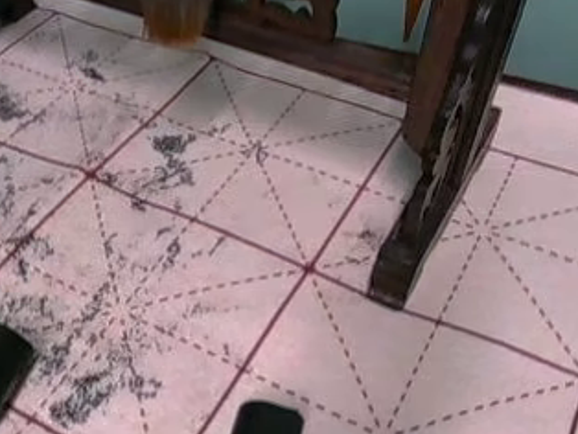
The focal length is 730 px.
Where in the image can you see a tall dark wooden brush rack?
(429,131)

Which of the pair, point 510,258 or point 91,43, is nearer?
point 510,258

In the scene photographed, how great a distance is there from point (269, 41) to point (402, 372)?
0.130 metres

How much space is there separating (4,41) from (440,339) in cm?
27.3

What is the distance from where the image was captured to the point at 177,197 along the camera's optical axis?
0.983 ft

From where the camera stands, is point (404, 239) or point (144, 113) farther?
point (144, 113)

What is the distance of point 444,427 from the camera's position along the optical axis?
231mm

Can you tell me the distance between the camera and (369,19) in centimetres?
36.1

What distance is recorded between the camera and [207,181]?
1.011ft

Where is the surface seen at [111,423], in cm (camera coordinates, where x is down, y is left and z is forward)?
(6.7, 5.7, 22.4)

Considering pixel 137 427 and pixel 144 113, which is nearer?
pixel 137 427

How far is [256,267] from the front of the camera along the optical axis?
27.4 cm

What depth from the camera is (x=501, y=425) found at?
23.3cm

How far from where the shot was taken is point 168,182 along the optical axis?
1.004 ft

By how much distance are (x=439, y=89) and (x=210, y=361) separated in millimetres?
118

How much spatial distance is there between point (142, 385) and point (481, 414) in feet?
0.362

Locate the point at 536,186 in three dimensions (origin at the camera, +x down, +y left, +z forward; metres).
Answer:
(-0.012, -0.101, 0.314)

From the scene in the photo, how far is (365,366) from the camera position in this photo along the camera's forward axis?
24.5cm
